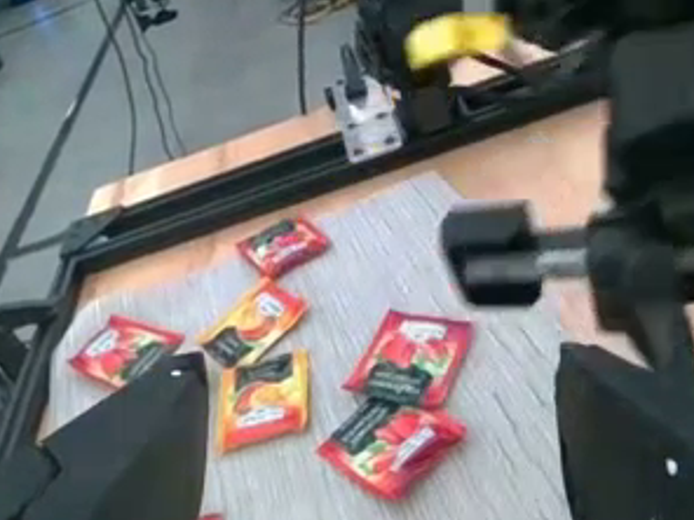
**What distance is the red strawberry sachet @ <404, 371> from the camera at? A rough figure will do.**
roughly 0.48 m

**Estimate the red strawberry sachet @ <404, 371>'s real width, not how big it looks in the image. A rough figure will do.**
roughly 0.06 m

